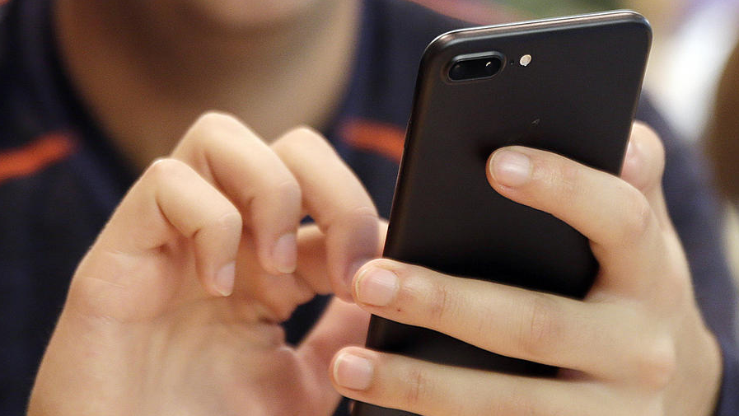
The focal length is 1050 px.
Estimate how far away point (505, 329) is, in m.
0.373
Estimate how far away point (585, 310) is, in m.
0.381
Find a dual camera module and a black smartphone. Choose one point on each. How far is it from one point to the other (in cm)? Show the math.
Dual camera module: pixel (480, 66), depth ~ 35.0 cm
Black smartphone: pixel (456, 192), depth ~ 37.1 cm
Difference in the image plane ~ 4.1 cm
Depth difference = 37.1 - 35.0 = 2.1 cm
Distance = sqrt(difference in the image plane**2 + depth difference**2) = sqrt(4.1**2 + 2.1**2) = 4.6 cm
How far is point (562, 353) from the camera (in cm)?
37.7
